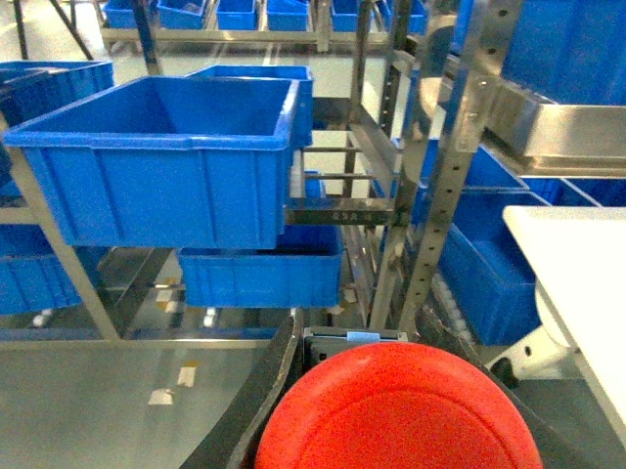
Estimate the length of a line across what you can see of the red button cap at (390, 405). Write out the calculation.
True size: about 3.8 cm
Opposite edges: (278, 405), (514, 405)
Size in the image = 514 - 278 = 236 px
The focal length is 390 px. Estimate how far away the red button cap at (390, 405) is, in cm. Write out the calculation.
Depth = focal length * true size / size in the image = 390 * 3.8 / 236 = 6.3 cm
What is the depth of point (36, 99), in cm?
89.2
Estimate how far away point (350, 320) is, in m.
1.323
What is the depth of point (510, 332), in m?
0.833
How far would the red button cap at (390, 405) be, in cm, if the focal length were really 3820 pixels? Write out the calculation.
Depth = focal length * true size / size in the image = 3820 * 3.8 / 236 = 61.5 cm
